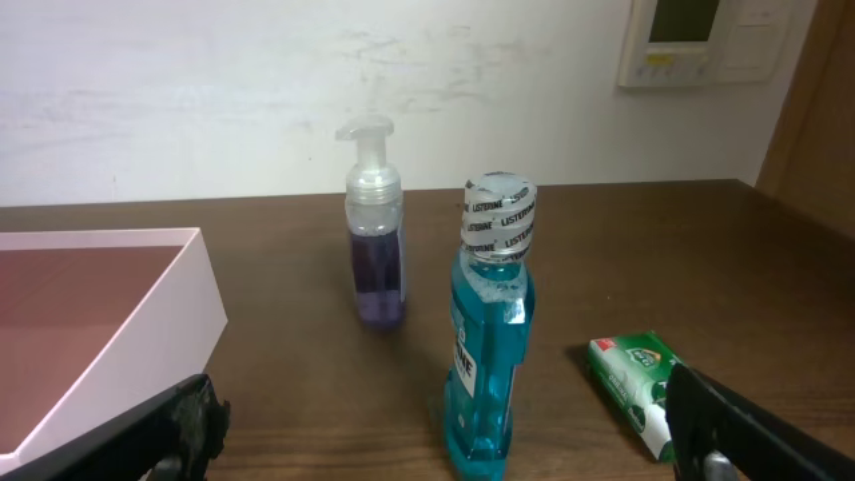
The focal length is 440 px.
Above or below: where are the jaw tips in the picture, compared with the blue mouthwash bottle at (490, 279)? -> The jaw tips appear below the blue mouthwash bottle at (490, 279) in the picture.
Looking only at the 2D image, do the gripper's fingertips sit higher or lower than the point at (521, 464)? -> In the 2D image, the gripper's fingertips appear higher than the point at (521, 464).
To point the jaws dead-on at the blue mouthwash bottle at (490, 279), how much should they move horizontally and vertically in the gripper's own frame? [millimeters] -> Move the gripper 29mm to the right and 24mm down.
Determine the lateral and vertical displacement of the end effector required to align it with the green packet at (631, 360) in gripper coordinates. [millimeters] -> The sideways and vertical offset from the gripper's axis to the green packet at (631, 360) is 140mm to the right and 125mm down.
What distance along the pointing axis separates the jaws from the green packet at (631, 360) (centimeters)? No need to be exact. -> It's 16cm.
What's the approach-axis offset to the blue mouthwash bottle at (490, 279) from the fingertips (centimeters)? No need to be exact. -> 9cm from the fingertips.
